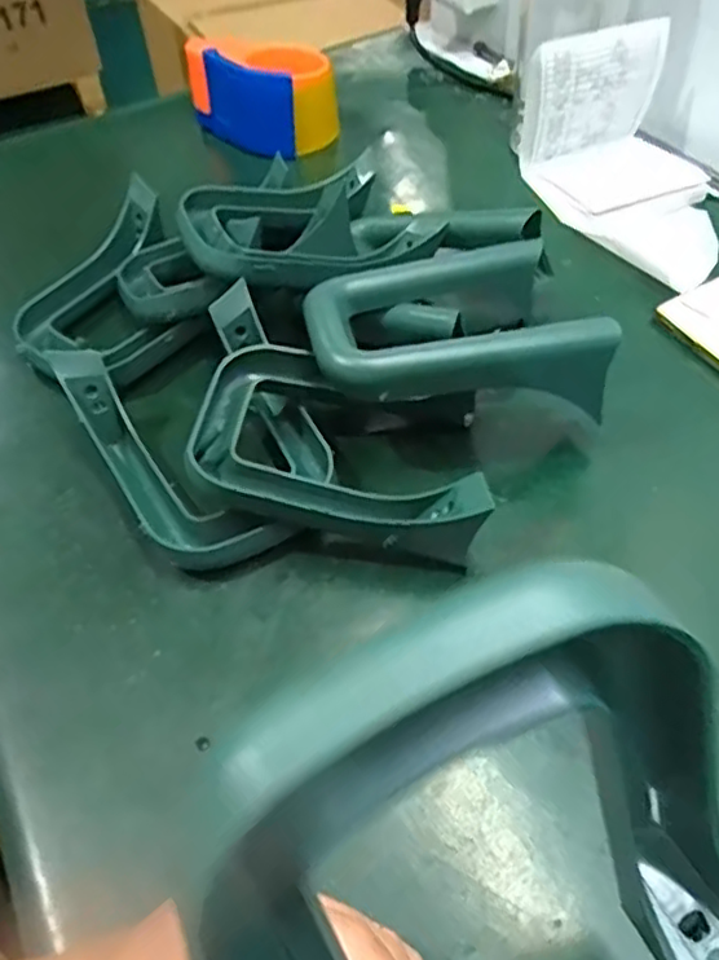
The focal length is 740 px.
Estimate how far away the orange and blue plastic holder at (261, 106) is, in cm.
69.4
